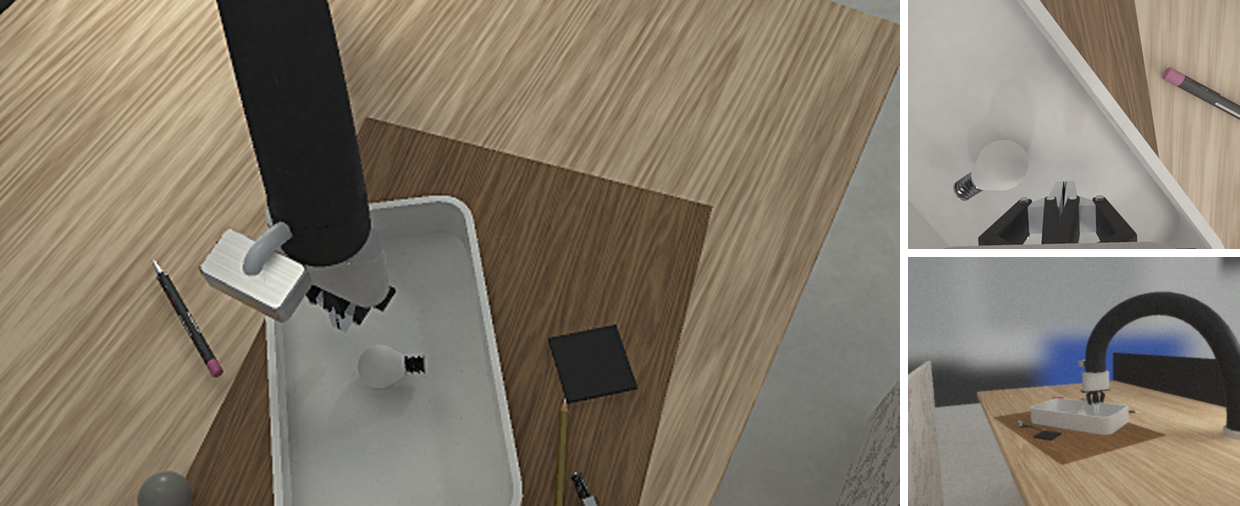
Operator: Which is the far one, the bin at (x=1033, y=105) or the bulb at (x=994, y=170)?
Robot: the bin
Operator: Estimate depth: the spot at pixel (x=937, y=7). Measure in inches.
Robot: ~6.8 inches
Operator: What depth would a depth sensor at the camera report for the spot at pixel (x=939, y=192)? Measure in inches.
Robot: ~7.4 inches
Operator: please estimate depth for the spot at pixel (x=1032, y=53)
Measure in inches.
Robot: ~6.9 inches
Operator: The spot at pixel (x=1095, y=49) — depth? Measure in inches.
Robot: ~7.0 inches
Operator: depth of the spot at pixel (x=992, y=69)
Measure in inches.
Robot: ~7.0 inches
Operator: What's the camera depth reading for the spot at pixel (x=970, y=109)? Measure in inches.
Robot: ~7.1 inches
Operator: What is the depth value of the spot at pixel (x=1163, y=226)? Measure in inches.
Robot: ~7.5 inches
